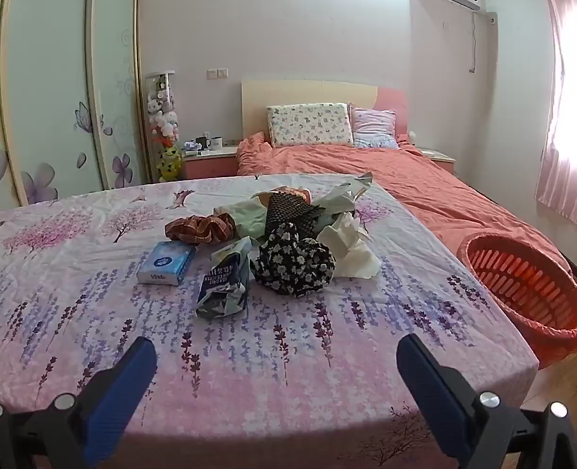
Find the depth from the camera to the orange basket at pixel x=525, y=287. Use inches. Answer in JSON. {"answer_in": 17.5}
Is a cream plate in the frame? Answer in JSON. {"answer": false}
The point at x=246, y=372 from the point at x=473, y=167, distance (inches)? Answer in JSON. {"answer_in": 139.4}
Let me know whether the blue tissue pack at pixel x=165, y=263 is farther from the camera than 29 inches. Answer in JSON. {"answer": false}
